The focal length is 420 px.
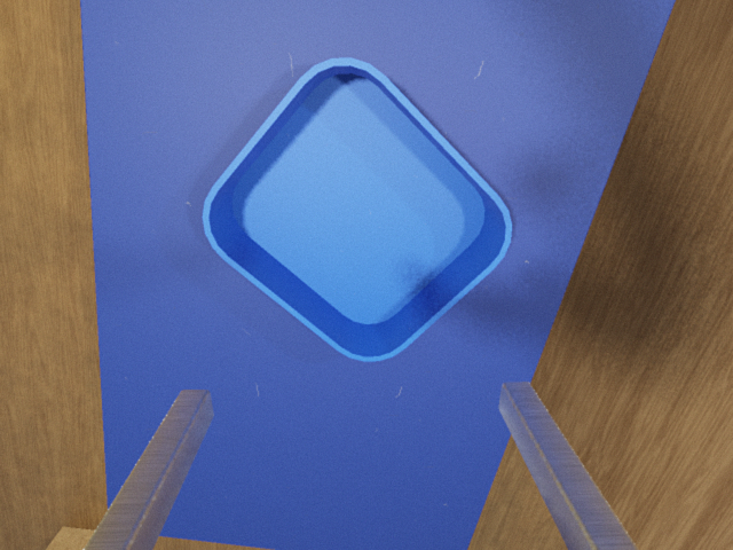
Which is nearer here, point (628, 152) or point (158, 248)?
point (158, 248)

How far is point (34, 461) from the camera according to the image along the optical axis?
1.387 metres

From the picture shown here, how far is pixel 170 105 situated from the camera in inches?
16.80

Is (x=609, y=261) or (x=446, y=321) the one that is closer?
(x=446, y=321)

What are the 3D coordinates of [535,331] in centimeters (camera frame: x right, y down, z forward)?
(21.0, 7.0, 52.3)

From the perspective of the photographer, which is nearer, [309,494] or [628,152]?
[309,494]

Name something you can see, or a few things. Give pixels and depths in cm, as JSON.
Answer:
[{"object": "bin", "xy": [356, 213], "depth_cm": 46.5}]

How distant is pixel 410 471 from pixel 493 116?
0.480m

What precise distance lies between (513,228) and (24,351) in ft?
4.677

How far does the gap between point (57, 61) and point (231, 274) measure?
2.874 feet

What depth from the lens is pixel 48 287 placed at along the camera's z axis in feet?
3.824

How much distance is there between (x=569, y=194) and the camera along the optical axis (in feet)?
1.515

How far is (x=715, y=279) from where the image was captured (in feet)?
1.936

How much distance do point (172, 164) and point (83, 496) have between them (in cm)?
153.4

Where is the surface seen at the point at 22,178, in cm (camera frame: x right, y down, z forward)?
(-86.6, -24.4, 105.9)

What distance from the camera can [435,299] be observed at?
0.451 metres

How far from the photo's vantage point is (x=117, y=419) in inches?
22.31

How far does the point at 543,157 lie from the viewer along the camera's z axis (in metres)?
0.448
